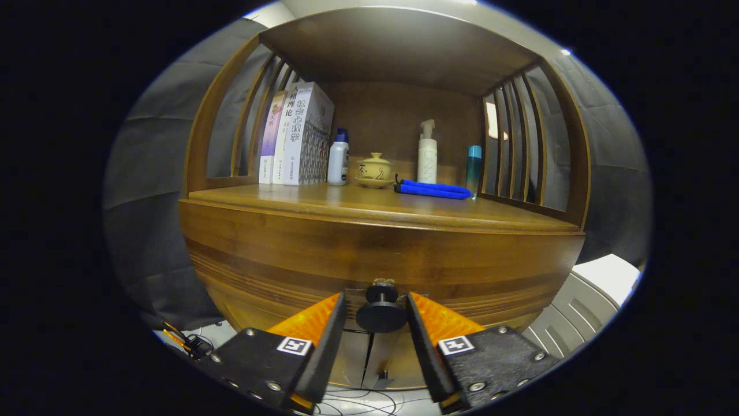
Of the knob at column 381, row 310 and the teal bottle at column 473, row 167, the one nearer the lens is the knob.
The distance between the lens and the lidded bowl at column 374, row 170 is 36.7 cm.
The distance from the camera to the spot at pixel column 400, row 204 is 19.7 cm.
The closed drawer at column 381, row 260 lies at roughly 15.1 cm from the camera.
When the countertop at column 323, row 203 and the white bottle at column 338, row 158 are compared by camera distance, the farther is the white bottle.
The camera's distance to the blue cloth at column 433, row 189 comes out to 32.3 cm.
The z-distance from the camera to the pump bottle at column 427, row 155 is 38.8 cm.
